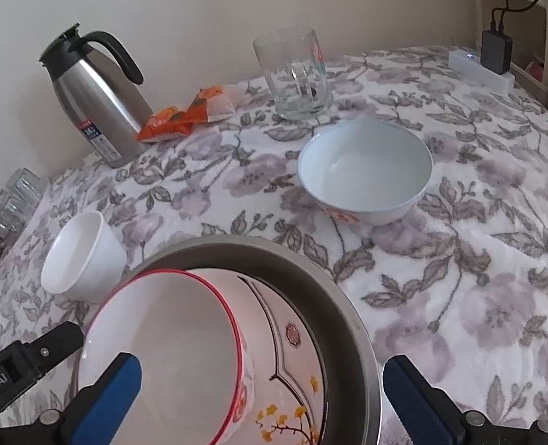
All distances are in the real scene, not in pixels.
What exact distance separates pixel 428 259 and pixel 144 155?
45.2cm

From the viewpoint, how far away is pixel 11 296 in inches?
15.08

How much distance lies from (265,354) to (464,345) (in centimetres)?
14.7

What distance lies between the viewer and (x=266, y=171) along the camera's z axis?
0.332 meters

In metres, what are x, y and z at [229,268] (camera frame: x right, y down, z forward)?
(-0.031, 0.032, 0.196)

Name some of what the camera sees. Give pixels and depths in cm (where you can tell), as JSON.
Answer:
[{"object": "square white bowl", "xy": [84, 263]}, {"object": "round white bowl", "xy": [366, 173], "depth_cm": 25.8}, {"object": "glass mug", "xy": [297, 74]}, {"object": "steel thermos", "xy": [93, 93], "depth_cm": 37.2}, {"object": "steel bowl", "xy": [349, 329], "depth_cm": 14.4}, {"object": "red-rimmed bowl", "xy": [160, 362]}]

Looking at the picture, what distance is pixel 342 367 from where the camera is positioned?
0.135m

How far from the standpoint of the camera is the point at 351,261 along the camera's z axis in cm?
23.5

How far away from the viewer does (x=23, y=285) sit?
15.11 inches

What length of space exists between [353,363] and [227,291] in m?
0.096

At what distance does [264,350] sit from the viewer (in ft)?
0.570

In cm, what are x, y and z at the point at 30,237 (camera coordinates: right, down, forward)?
(-53.6, 0.7, 47.9)

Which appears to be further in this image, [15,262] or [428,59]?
[15,262]

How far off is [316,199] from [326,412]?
14.8cm

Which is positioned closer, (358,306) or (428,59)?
(358,306)

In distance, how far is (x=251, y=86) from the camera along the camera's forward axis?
48.7cm

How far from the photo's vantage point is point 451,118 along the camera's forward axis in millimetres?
306
